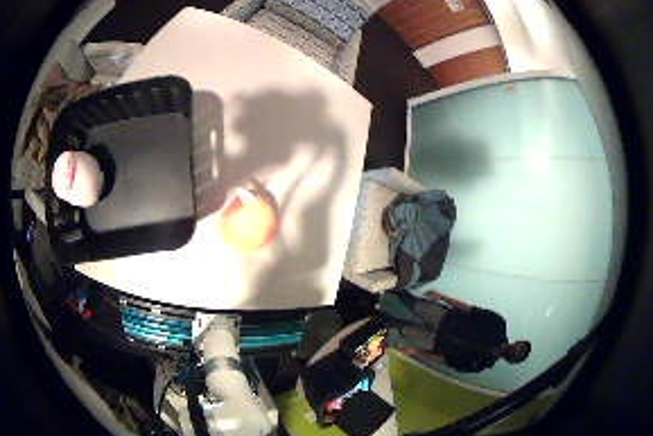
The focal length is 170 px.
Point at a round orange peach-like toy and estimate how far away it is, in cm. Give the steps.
Pixel: (249, 218)
Edge pixels: (248, 188), (248, 249)
Size in pixels = 249 − 188 = 61 px
Physical size ≈ 11.9 cm
Depth = focal length × physical size ÷ size in pixels = 170 × 11.9 ÷ 61 = 33.2 cm
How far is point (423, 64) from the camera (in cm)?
301.5
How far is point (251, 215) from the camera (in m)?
0.305
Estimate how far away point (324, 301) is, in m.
0.529
